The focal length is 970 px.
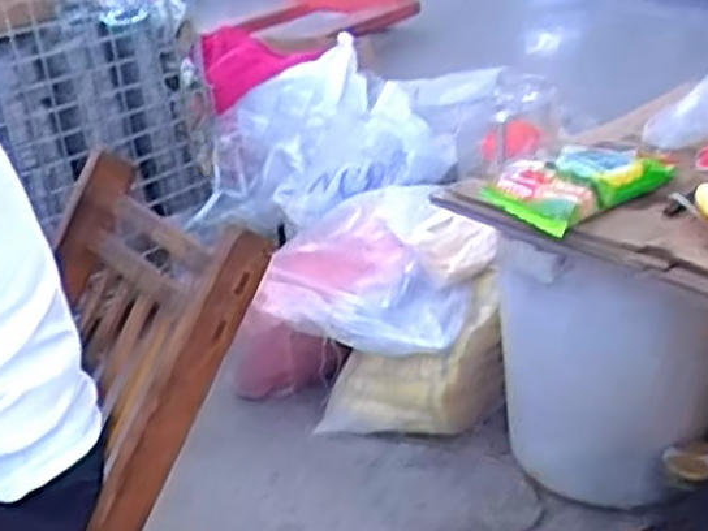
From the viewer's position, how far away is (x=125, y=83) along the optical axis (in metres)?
1.803

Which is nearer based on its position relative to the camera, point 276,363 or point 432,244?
point 432,244

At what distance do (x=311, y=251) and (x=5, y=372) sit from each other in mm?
910

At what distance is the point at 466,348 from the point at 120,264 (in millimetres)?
653

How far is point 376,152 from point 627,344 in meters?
0.869

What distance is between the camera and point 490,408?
1587 mm

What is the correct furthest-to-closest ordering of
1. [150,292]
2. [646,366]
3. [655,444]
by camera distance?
[655,444]
[646,366]
[150,292]

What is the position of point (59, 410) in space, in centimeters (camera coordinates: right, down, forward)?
(-26.1, 12.9, 87.3)

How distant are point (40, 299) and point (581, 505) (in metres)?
0.880

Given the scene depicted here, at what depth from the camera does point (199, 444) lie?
1658 mm

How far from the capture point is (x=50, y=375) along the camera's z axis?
2.796 ft

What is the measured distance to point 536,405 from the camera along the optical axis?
1327 mm

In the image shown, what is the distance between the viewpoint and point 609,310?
44.69 inches

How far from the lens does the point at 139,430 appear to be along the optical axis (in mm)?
886

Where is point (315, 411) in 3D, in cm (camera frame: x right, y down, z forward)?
(-6.5, 24.9, 165.6)

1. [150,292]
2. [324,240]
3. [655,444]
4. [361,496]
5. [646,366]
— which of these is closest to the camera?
[150,292]

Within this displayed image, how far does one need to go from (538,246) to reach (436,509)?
472 mm

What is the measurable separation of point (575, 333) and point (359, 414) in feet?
1.658

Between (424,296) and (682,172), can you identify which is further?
(424,296)

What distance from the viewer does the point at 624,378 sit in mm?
1159

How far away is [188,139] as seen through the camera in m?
1.922

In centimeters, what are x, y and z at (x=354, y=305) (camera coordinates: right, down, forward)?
(0.1, 6.3, 153.8)

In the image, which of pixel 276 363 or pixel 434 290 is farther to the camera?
pixel 276 363
